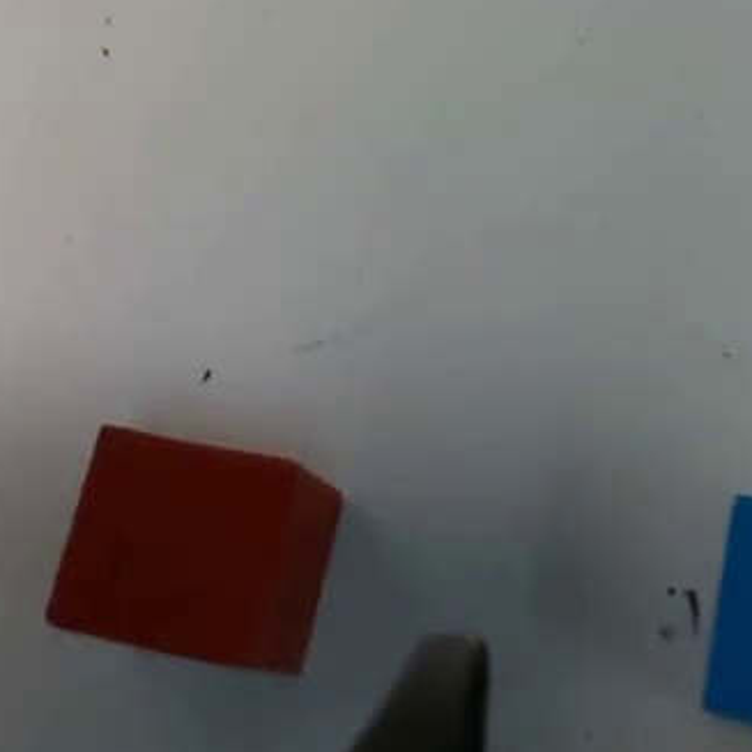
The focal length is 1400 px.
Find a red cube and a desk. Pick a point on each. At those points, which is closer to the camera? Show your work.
Red cube: pixel (196, 550), depth ~ 32.9 cm
Desk: pixel (539, 72), depth ~ 41.1 cm
Depths: 32.9 < 41.1
Closer to the camera: red cube
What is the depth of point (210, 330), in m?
0.40
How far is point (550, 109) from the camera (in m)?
0.41
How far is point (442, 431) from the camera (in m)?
0.38
